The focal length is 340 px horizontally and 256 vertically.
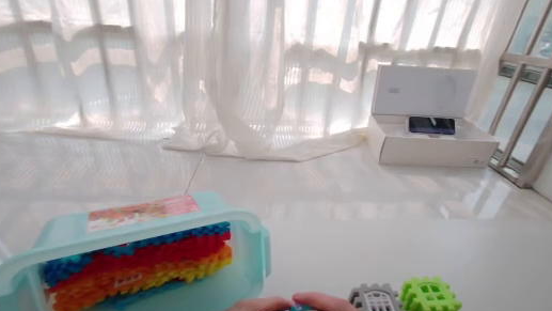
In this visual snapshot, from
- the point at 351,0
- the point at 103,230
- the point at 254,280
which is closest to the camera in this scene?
the point at 103,230

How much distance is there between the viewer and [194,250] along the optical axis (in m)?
0.468

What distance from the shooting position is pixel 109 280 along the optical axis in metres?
0.445

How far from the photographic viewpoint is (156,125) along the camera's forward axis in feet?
3.721

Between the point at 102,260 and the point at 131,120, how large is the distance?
2.739 ft

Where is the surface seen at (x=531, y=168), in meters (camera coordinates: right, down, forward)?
(0.719, 0.047, 0.885)

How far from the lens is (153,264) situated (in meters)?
0.456

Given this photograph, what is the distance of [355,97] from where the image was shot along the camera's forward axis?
1.097 metres

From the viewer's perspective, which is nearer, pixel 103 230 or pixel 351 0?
pixel 103 230

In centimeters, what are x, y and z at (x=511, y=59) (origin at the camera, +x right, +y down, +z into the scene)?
(72.0, -38.5, 92.3)

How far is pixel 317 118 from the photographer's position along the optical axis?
1.174m

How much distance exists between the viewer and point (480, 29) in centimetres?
95.2

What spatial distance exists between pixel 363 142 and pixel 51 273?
38.81 inches

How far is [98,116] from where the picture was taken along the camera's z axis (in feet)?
3.802

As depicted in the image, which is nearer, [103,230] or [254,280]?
[103,230]

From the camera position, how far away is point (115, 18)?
934 millimetres

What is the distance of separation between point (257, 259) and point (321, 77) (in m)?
0.803

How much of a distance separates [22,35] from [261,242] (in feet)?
3.471

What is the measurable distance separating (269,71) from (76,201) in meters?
1.023

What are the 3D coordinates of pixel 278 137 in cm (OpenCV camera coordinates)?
(1.4, -8.5, 115.2)

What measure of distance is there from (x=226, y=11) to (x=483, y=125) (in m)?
0.947

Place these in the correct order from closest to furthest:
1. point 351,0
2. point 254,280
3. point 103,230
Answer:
1. point 103,230
2. point 254,280
3. point 351,0
